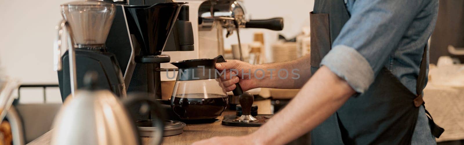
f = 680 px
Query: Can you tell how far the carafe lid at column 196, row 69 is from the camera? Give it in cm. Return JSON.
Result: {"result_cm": 181.2}
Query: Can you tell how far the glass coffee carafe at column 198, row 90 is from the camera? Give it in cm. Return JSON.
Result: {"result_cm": 183.4}
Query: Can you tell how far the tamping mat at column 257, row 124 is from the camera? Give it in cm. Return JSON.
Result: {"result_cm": 187.4}
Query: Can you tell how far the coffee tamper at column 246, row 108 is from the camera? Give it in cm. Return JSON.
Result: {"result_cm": 191.8}
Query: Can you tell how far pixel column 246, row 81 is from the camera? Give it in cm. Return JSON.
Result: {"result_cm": 211.5}
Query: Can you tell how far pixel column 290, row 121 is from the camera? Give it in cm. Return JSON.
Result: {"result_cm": 145.7}
